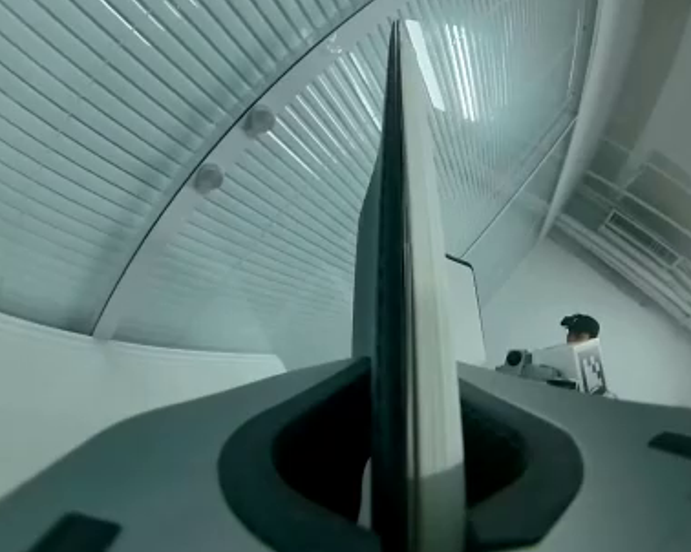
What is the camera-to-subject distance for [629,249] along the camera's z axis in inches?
82.63

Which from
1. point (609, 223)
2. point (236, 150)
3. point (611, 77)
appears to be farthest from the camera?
point (609, 223)

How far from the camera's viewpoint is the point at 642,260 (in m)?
2.048

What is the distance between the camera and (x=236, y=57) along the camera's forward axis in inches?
10.75

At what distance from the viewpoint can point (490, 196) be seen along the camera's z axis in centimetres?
108.2

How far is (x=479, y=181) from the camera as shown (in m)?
0.916

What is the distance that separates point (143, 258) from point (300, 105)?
1.105ft

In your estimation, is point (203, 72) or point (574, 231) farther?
point (574, 231)

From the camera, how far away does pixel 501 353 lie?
9.563 ft

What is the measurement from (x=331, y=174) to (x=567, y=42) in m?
1.071

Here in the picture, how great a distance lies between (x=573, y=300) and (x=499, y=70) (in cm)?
329.9

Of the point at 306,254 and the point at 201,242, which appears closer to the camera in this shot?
the point at 201,242

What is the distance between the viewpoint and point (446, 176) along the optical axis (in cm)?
74.6

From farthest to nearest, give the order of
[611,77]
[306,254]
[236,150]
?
1. [611,77]
2. [306,254]
3. [236,150]

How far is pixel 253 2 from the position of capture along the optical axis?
230mm

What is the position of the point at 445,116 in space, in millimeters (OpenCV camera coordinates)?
(232, -381, 558)

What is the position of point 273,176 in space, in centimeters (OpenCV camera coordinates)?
(-12.4, -16.2, 43.9)

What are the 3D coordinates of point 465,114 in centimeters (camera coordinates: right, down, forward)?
(30.5, -41.9, 59.3)

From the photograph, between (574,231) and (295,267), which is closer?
(295,267)

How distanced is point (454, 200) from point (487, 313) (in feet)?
8.540

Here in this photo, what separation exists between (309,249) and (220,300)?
21.8 cm

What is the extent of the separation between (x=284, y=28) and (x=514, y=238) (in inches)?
84.94

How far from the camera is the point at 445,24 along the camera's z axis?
1.205 feet
